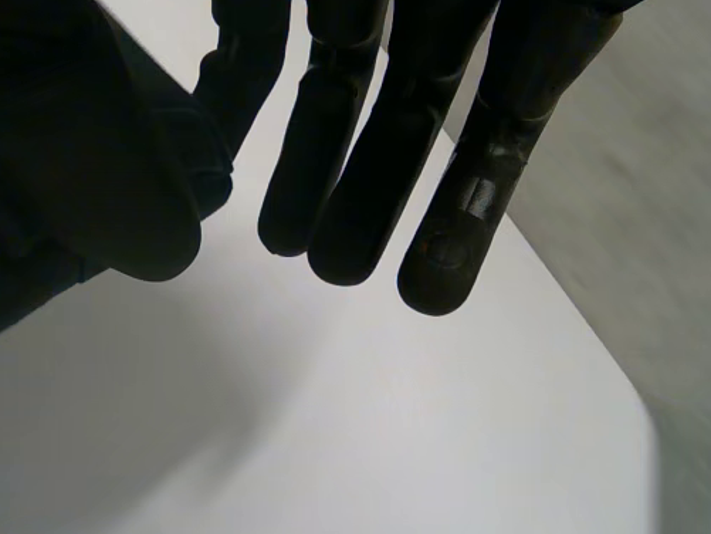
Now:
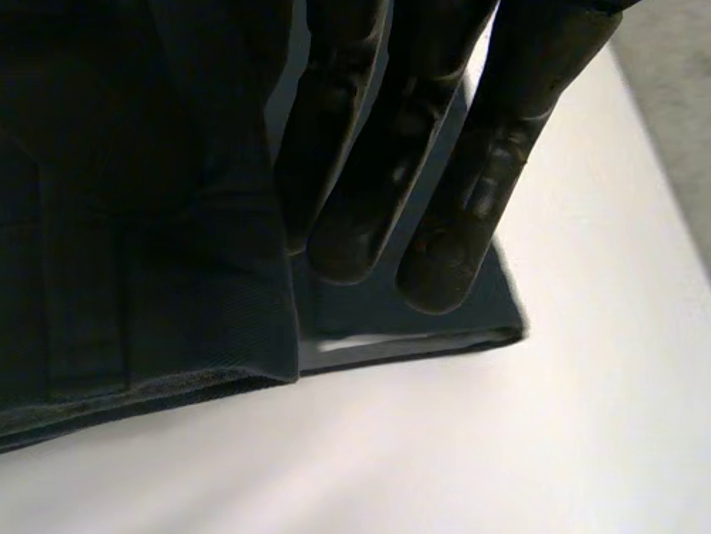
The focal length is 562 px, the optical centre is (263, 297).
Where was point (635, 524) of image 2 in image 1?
[503, 456]
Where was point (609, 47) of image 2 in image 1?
hidden
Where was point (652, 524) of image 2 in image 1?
[520, 453]
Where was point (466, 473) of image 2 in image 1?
[294, 432]
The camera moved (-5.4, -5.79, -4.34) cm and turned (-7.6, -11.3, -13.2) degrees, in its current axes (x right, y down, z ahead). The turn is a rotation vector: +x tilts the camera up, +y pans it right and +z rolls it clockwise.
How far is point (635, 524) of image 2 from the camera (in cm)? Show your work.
In image 1: (503, 456)
Lens distortion: small
Corrected for the turn = (503, 456) rotated by (7.6, 11.3, 13.2) degrees = (596, 457)
Shift in y = 457 - 524 = -67 px
Pixels from centre = 457 - 297 = 160 px
Depth = (focal length * move down - pixels from centre * move ahead) / shift = (562 * (-5.79) - 160 * (-4.34)) / (-67) = (-3253.98 - (-694.4)) / (-67) = -2559.58 / (-67) = 38.2 cm
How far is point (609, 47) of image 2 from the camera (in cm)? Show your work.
In image 1: hidden, so can't triangulate
Depth: about 57.5 cm
